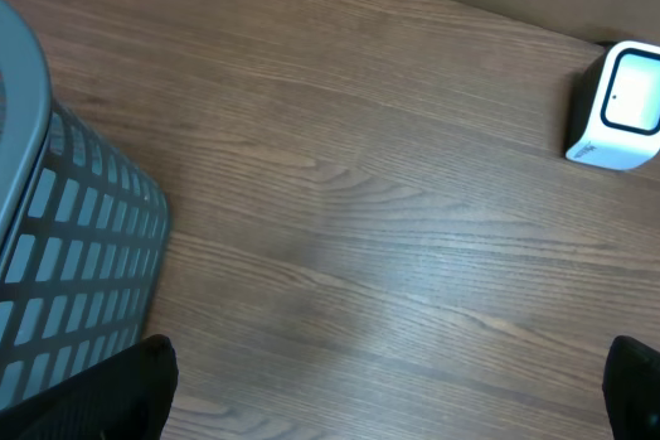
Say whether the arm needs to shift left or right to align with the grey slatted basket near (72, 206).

The grey slatted basket? left.

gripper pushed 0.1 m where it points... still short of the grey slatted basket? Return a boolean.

true

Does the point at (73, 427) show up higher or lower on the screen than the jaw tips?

In the picture, the point at (73, 427) appears lower than the jaw tips.

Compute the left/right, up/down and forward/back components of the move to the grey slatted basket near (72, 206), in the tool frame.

Go 0.191 m left, 0.033 m down and 0.154 m forward.

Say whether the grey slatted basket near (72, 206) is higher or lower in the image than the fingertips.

In the image, the grey slatted basket near (72, 206) appears higher than the fingertips.

